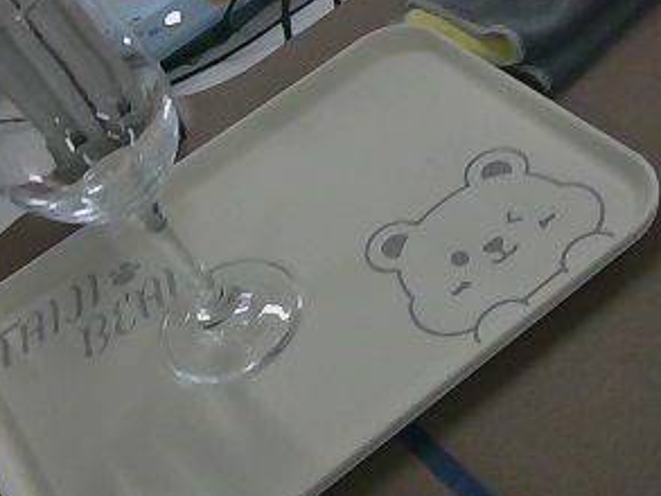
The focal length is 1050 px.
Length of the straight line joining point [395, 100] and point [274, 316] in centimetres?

14.4 centimeters

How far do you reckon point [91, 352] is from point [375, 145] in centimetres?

Roughly 17.2 centimeters in a straight line.

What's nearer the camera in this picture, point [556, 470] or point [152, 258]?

Going with point [556, 470].

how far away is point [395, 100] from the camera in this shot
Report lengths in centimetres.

Roughly 55.6 centimeters from the viewpoint.

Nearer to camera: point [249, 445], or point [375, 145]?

Looks like point [249, 445].

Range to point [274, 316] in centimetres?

Roughly 48.6 centimeters from the viewpoint.

